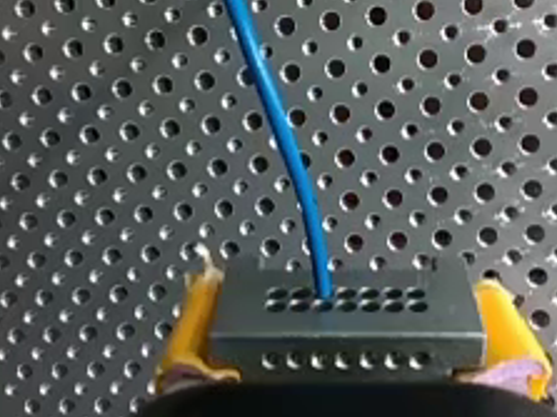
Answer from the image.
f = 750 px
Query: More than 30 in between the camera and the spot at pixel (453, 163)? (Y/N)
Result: N
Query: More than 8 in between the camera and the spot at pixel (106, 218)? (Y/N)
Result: Y
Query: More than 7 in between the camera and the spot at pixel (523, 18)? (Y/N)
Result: Y
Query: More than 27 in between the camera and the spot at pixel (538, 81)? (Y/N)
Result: N
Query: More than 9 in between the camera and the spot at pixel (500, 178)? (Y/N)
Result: Y
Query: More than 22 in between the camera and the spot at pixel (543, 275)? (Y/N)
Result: N
